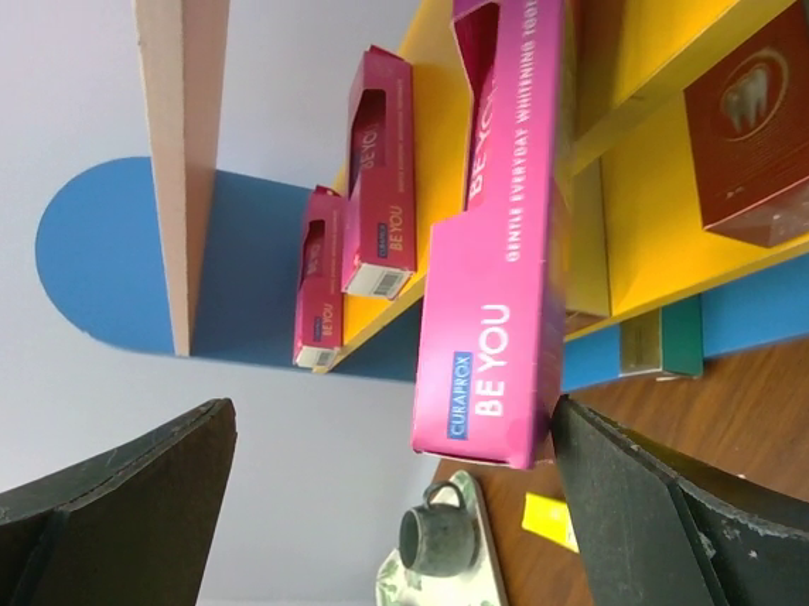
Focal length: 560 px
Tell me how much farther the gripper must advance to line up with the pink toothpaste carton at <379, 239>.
The pink toothpaste carton at <379, 239> is 15.4 cm ahead.

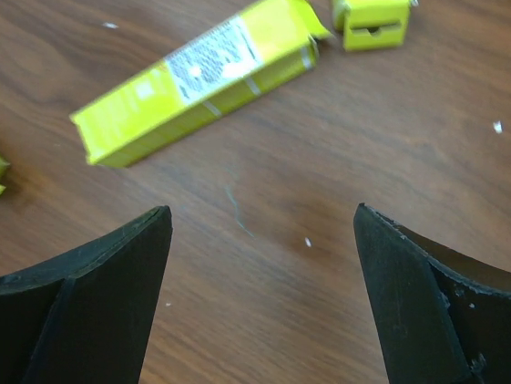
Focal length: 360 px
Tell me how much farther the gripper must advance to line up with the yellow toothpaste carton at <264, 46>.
The yellow toothpaste carton at <264, 46> is 10.9 cm ahead.

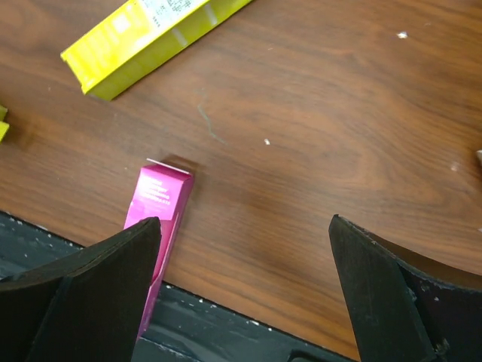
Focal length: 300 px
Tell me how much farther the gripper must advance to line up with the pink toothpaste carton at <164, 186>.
The pink toothpaste carton at <164, 186> is 7.0 cm ahead.

